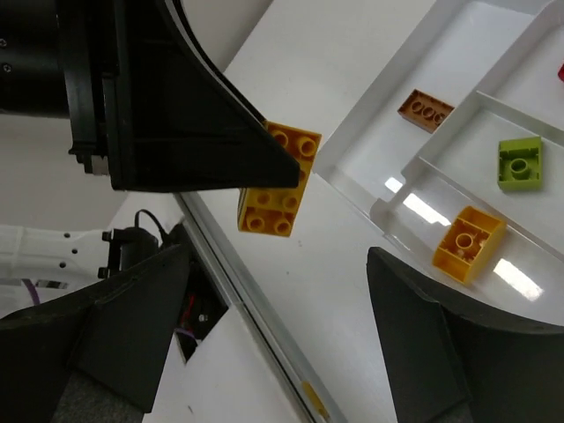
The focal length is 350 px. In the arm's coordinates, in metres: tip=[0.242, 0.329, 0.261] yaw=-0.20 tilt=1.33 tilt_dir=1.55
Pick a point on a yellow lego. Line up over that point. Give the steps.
Yellow lego: at (267, 211)
Going straight down, the gripper lands at: (435, 307)
Gap right in the picture ≈ -0.028 m
Gap up in the picture ≈ 0.035 m
Picture right, in the arm's axes = (cos(yaw), sin(yaw)) = (cos(-0.20), sin(-0.20)) = (0.980, -0.199)
Picture up, in the arm's axes = (-sin(yaw), cos(yaw)) = (0.199, 0.980)
Move = gap right × picture right + gap up × picture up = -0.028 × (0.980, -0.199) + 0.035 × (0.199, 0.980) = (-0.020, 0.040) m
New position = tip + move = (0.242, 0.329) + (-0.020, 0.040) = (0.222, 0.369) m
Distance to move = √((-0.020)² + 0.040²) = 0.045 m
Lined up before moving (within 0.02 m)? 0.045 ≥ 0.02, so no
